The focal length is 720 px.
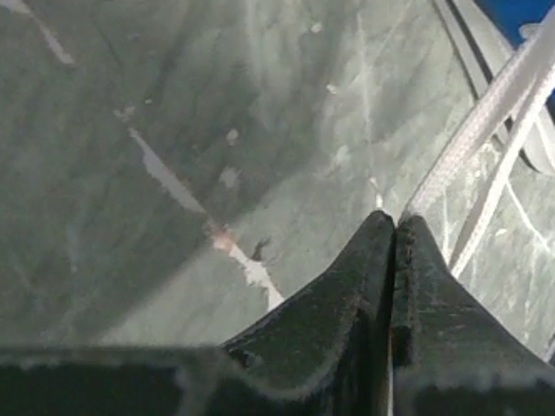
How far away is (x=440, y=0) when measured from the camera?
17.0 cm

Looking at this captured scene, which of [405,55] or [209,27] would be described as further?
[405,55]

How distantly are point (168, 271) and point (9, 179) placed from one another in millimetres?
38

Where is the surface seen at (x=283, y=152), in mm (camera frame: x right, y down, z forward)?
(2, -12, 157)

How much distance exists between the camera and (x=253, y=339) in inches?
3.42

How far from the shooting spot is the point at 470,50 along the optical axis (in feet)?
0.60

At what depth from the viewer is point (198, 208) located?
148 millimetres

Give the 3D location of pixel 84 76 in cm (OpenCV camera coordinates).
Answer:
(-3.0, -2.1, 12.2)

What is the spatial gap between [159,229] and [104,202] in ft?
0.04

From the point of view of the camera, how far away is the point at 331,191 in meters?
0.17

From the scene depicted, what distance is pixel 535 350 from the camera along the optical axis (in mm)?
291

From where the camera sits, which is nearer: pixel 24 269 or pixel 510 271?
pixel 24 269

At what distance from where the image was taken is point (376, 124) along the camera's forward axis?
174 millimetres

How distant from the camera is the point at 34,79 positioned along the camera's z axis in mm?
118

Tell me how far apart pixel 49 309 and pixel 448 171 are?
75 mm

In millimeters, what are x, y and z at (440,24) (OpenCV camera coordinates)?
(41, -47, 176)

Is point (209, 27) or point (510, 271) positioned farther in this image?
point (510, 271)

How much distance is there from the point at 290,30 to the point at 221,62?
0.02 metres

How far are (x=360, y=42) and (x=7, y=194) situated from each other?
7.9 centimetres

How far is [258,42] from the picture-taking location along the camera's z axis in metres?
0.14

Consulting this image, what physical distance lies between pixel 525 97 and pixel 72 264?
0.09 m

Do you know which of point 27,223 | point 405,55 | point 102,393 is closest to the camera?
point 102,393

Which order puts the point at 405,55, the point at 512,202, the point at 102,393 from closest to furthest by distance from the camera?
the point at 102,393 < the point at 405,55 < the point at 512,202
